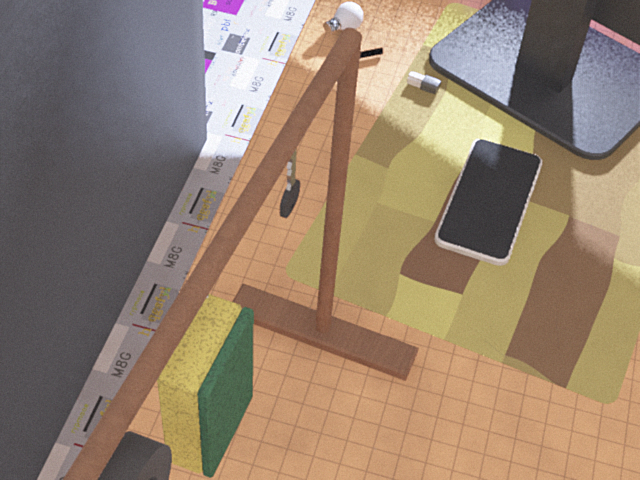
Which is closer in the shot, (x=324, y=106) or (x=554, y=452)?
(x=554, y=452)

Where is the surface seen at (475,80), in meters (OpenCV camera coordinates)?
(0.159, -0.163, 1.116)

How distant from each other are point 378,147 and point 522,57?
186mm

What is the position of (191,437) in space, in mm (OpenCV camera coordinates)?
(-66, 101, 561)

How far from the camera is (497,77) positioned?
1121mm

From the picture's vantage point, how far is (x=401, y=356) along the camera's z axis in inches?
35.29

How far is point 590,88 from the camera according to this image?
3.669 feet

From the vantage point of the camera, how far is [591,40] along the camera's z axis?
3.828 ft

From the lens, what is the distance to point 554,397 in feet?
2.931

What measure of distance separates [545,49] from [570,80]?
0.050 metres

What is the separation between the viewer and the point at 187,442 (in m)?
0.567

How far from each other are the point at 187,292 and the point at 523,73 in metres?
0.684

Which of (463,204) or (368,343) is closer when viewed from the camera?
(368,343)

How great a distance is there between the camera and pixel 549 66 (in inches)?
43.27

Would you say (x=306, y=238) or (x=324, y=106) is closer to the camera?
(x=306, y=238)

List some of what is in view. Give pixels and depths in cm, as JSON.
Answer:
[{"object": "plug", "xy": [424, 82], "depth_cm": 110.8}, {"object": "key", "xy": [290, 190], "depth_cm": 64.3}]

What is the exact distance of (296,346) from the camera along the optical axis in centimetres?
91.1

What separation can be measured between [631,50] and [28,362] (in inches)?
31.90
